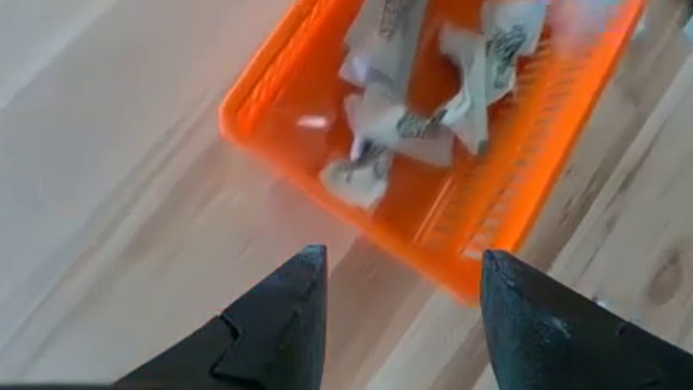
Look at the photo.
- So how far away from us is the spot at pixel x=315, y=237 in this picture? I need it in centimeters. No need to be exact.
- 23 cm
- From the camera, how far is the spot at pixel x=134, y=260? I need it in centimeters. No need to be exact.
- 21 cm
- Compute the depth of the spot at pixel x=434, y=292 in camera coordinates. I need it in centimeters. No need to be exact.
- 25 cm
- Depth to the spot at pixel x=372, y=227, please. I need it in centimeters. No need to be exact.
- 19 cm
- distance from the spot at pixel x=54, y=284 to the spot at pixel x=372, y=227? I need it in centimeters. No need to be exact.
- 12 cm
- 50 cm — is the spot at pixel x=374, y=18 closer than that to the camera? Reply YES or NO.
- YES
